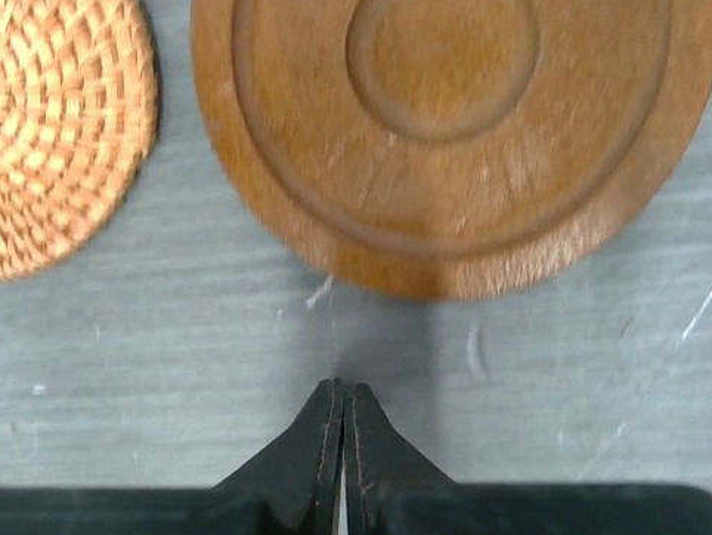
[request] Sideways direction to move the gripper away from the woven coaster @ [22, 77]?
[reply] right
[request] Along the camera's axes, how far is it from the ringed wooden coaster @ [445, 129] to the woven coaster @ [22, 77] in each of left/right, up/down and forward/back? Use millimeters.
[reply] left by 100, up by 17, forward by 13
